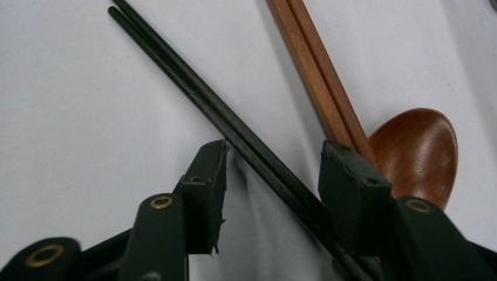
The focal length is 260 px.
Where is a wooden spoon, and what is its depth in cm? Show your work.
Position in the image: (420, 152)
Opposite edges: (370, 142), (457, 164)
Size in the image = sqrt((457 - 370)^2 + (164 - 142)^2) = 90 px
Actual size: about 3.5 cm
Depth = focal length * actual size / size in the image = 260 * 3.5 / 90 = 10.1 cm
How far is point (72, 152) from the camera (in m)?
0.101
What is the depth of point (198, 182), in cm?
6.5
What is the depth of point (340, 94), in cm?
10.9
